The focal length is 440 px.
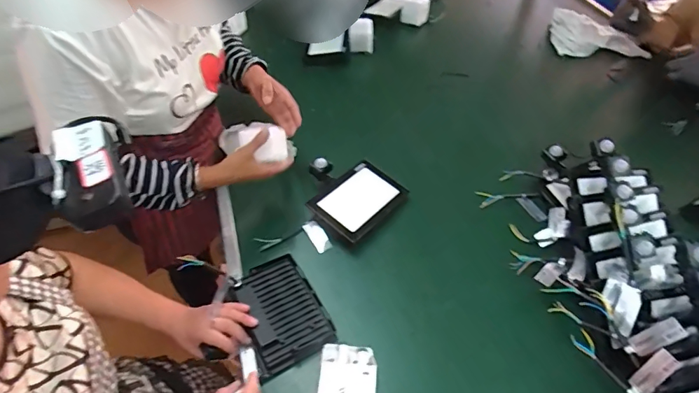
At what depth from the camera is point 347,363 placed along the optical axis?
26.73 inches

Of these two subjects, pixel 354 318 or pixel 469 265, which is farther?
pixel 469 265

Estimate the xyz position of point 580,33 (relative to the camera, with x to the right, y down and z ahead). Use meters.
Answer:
(0.725, -0.510, 1.369)

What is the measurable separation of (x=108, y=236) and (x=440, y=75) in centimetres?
103.1

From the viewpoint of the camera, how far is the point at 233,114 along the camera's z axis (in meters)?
1.016

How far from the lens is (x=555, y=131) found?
134.7cm

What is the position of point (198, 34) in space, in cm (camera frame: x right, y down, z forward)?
(-28.2, -30.3, 81.7)

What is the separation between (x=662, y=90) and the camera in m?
1.230

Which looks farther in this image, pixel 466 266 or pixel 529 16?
pixel 529 16

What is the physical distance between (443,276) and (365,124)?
27.20 inches

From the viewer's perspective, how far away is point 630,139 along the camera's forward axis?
1329 mm

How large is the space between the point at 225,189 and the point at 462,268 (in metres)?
0.470

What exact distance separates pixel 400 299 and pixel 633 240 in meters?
0.382

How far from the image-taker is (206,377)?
0.856 meters

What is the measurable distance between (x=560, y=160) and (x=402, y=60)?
64.5 cm

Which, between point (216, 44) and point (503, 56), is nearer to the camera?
point (216, 44)

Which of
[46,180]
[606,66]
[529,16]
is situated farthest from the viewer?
[529,16]

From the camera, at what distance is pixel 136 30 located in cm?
74.0

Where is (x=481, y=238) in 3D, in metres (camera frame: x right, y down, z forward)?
(0.260, 0.082, 0.860)

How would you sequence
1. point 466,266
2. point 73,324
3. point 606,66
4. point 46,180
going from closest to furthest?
point 46,180, point 73,324, point 466,266, point 606,66

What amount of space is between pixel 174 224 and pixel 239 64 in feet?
1.269

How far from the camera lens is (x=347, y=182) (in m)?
0.909

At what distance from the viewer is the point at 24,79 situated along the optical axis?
907 millimetres
